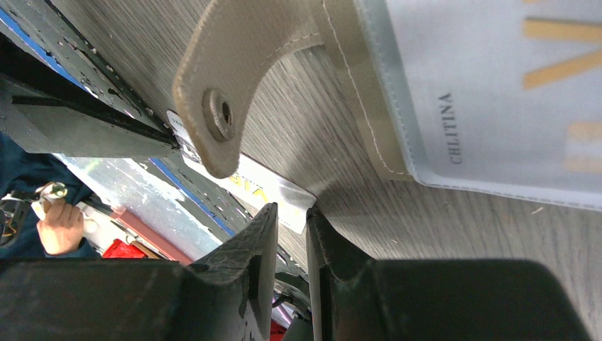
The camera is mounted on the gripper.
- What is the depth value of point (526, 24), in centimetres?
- 4.1 cm.
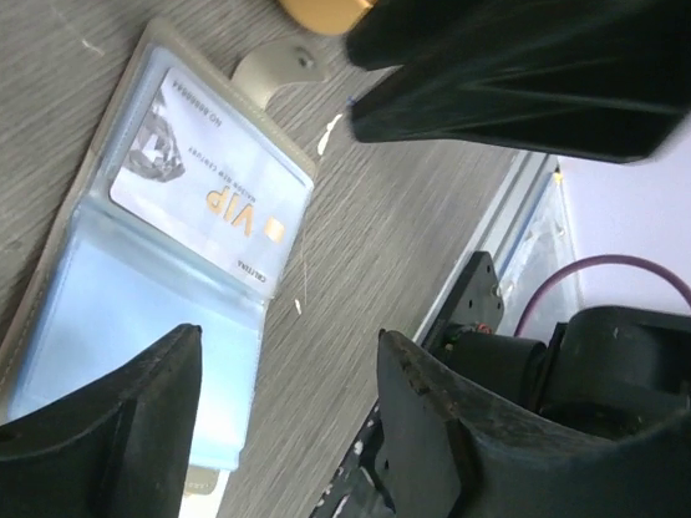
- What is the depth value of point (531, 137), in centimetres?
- 15.2 cm.
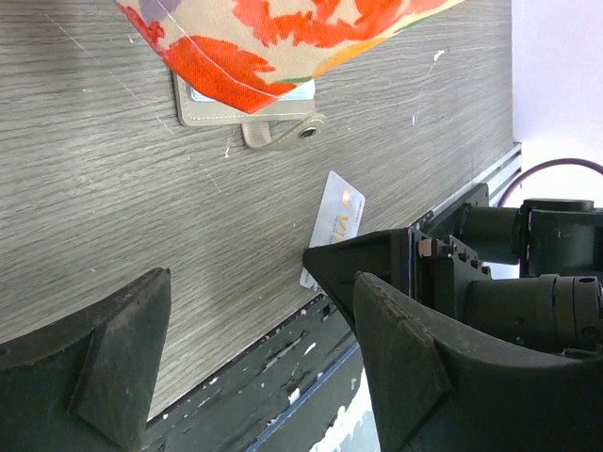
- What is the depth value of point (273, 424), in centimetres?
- 26.4 cm.
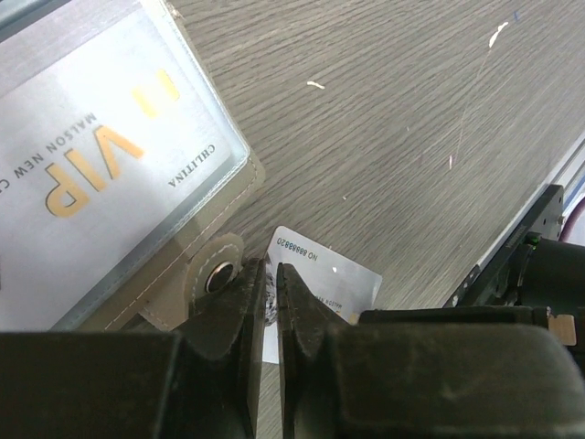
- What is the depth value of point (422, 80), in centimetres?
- 20.5 cm.
